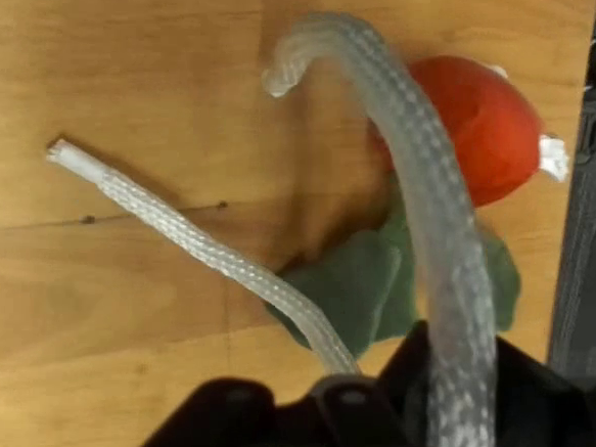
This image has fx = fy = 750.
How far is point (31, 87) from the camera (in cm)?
34.1
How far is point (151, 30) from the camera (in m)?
0.350
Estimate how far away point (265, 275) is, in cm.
38.8
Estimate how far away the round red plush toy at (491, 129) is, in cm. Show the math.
Real size: about 7.4 cm
Endpoints: (456, 56), (519, 187)
Size in the image = sqrt((519 - 456)^2 + (187 - 56)^2) = 145 px
Distance from the camera = focal length * real size / size in the image = 750 * 7.4 / 145 = 38.3 cm
